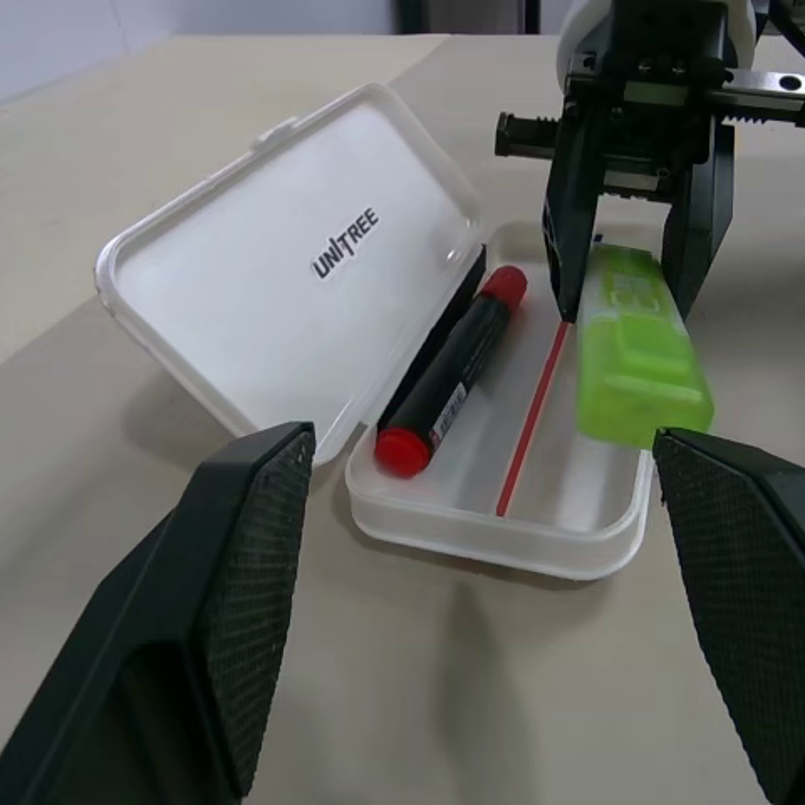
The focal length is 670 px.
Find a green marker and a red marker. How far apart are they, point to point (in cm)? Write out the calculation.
Green marker: pixel (641, 384), depth ≈ 14.9 cm
Red marker: pixel (421, 420), depth ≈ 20.5 cm
Offset in the image plane ≈ 5.2 cm
Depth offset = 20.5 − 14.9 = 5.6 cm
Distance = √(offset in the image plane² + depth offset²) = √(5.2² + 5.6²) = 7.6 cm
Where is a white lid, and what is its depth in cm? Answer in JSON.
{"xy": [213, 280], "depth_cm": 19.1}
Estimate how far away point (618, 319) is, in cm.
17.2
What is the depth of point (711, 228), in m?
0.200
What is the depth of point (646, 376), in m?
0.151
